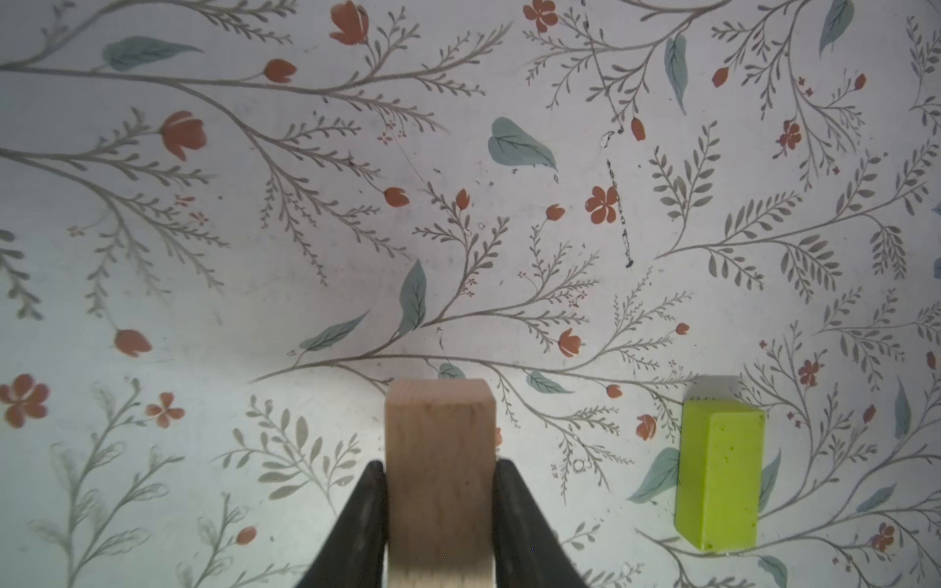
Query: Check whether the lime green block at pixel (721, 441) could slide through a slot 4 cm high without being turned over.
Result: yes
